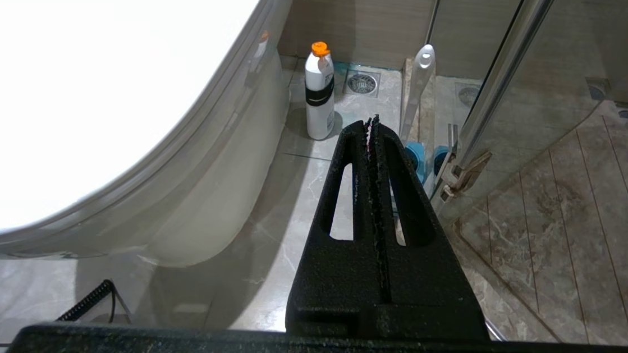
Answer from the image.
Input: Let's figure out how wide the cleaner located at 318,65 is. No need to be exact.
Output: 60 millimetres.
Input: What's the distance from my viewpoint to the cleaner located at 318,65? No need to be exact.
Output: 712 millimetres.
